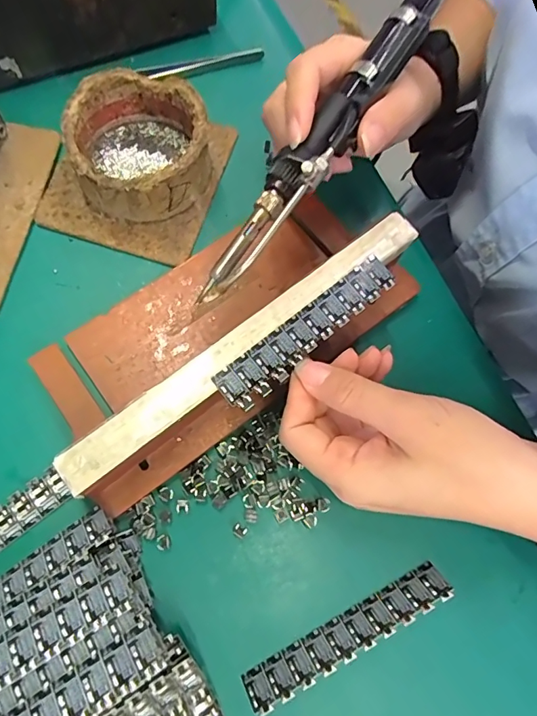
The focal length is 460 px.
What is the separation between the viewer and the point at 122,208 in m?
0.271

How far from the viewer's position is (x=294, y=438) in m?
0.219

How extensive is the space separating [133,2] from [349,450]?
0.311 metres

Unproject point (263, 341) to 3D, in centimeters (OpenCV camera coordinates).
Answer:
(-0.3, -0.8, 23.1)

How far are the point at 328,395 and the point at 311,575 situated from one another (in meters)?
0.097

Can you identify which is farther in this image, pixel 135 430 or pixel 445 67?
pixel 445 67

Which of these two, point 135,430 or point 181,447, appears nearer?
point 135,430

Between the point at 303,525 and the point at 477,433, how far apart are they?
0.099m

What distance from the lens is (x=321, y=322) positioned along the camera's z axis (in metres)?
0.238

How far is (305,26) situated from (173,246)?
159.4 centimetres

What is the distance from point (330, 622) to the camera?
0.230 meters

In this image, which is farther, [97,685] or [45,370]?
[45,370]

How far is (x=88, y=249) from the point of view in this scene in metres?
0.281

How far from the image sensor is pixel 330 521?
24.6 cm

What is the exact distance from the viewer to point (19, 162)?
290 mm

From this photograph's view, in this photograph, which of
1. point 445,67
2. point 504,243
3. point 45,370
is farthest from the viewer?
point 445,67

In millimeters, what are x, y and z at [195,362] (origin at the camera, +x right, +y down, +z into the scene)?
(-36, 3, 226)

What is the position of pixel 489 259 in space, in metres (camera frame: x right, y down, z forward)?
(0.132, -0.059, 0.289)

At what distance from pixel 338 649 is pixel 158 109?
328 mm

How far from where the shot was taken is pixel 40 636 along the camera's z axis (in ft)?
0.617

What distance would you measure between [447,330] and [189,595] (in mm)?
207

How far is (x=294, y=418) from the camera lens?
0.224 metres

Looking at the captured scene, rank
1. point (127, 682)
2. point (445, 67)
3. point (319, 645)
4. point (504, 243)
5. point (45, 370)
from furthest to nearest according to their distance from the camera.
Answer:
point (445, 67), point (504, 243), point (45, 370), point (319, 645), point (127, 682)
